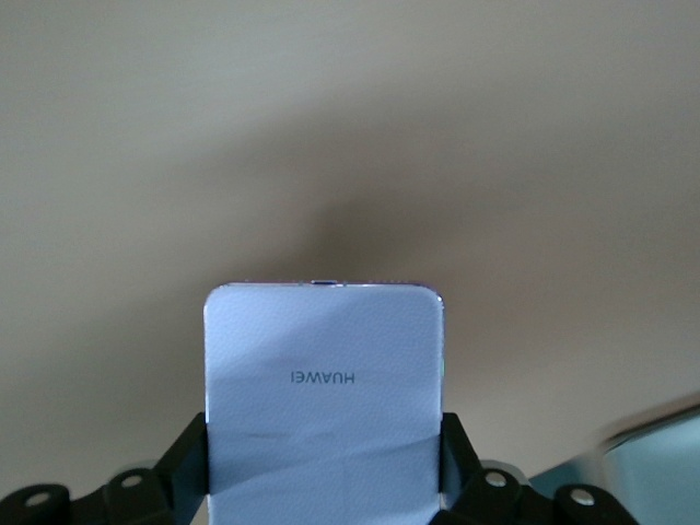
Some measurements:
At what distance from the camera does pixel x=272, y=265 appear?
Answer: Around 290 mm
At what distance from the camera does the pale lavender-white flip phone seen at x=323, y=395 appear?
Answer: Around 133 mm
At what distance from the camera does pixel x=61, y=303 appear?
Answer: Around 283 mm
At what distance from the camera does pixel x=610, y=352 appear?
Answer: Around 352 mm
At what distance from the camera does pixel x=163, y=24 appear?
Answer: Around 228 mm
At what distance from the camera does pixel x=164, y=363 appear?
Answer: Around 310 mm
